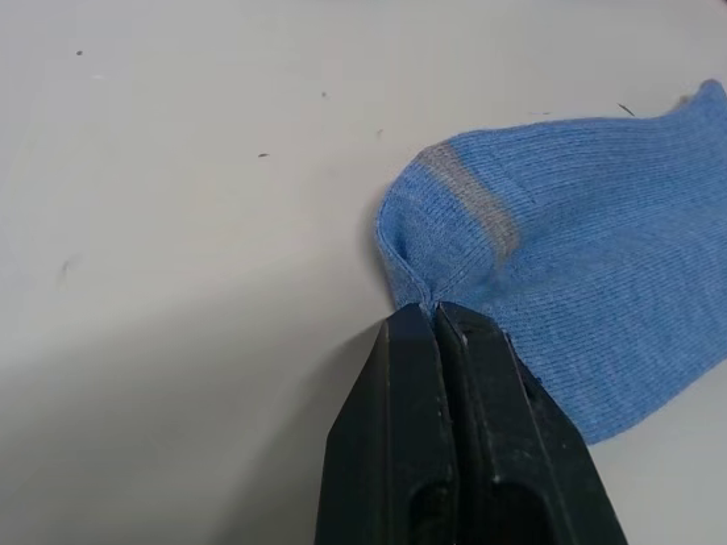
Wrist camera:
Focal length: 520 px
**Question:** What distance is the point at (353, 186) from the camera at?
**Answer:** 12.1 centimeters.

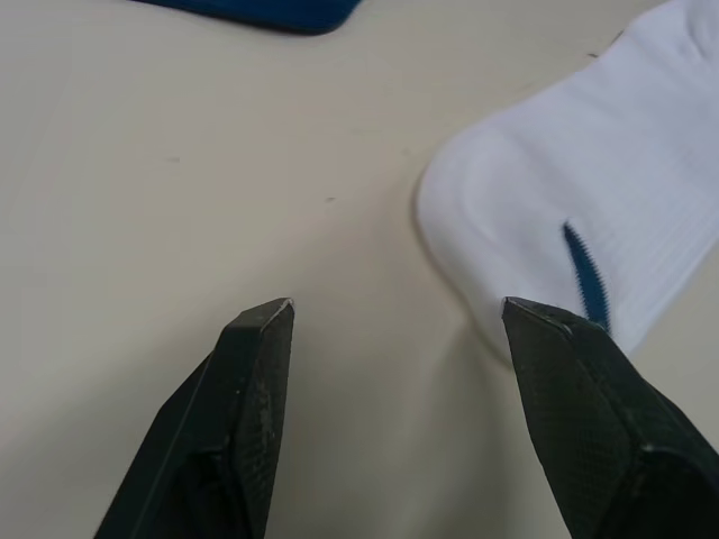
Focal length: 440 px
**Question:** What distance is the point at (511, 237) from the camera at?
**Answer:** 12.8 centimeters.

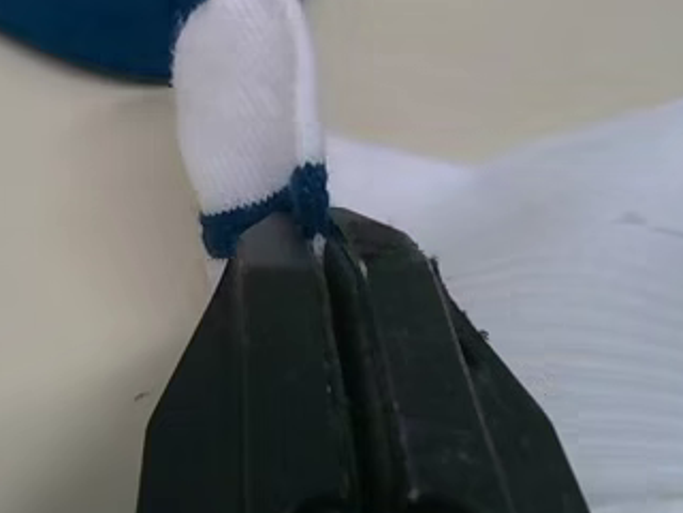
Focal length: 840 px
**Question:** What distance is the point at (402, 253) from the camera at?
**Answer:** 8.0 centimeters.

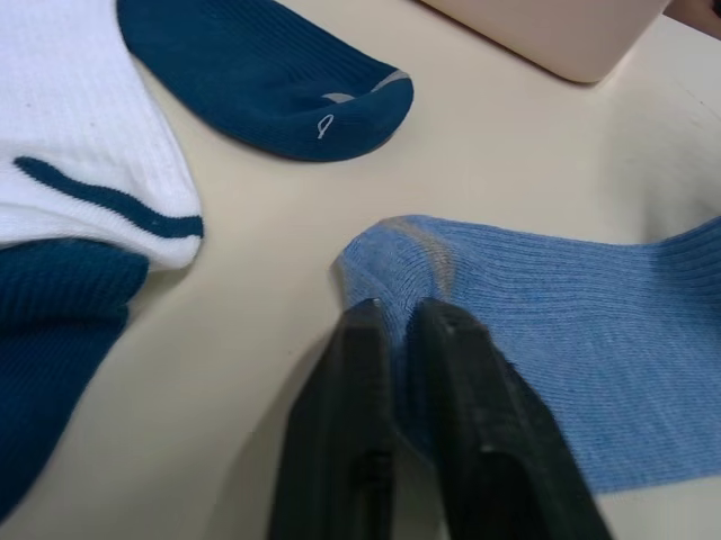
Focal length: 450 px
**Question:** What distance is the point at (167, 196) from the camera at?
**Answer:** 11.6 centimeters.

